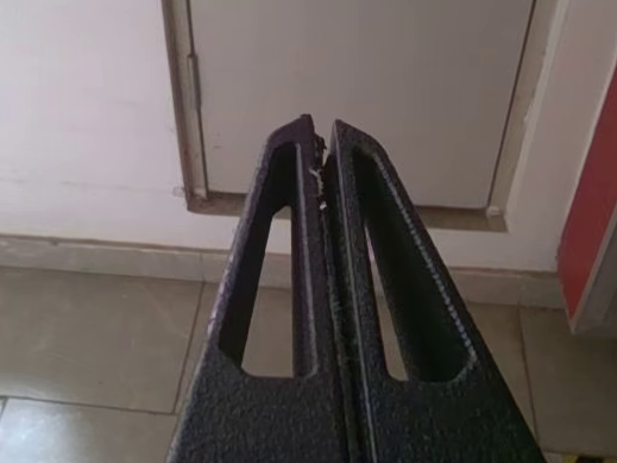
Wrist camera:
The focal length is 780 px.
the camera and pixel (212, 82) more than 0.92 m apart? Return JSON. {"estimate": true}
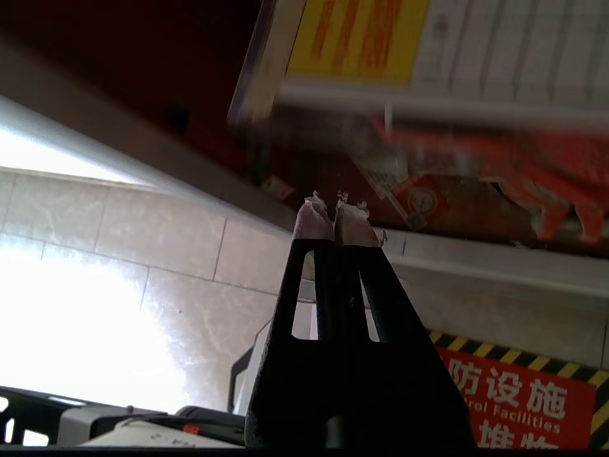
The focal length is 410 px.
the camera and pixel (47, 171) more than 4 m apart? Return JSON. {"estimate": false}
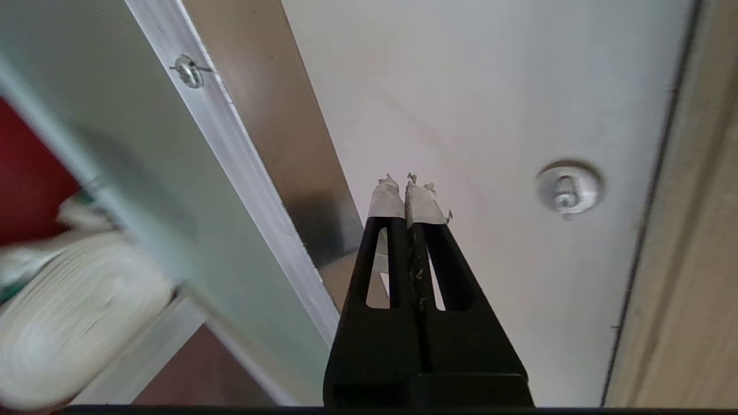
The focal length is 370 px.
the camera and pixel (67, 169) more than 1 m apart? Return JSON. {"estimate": false}
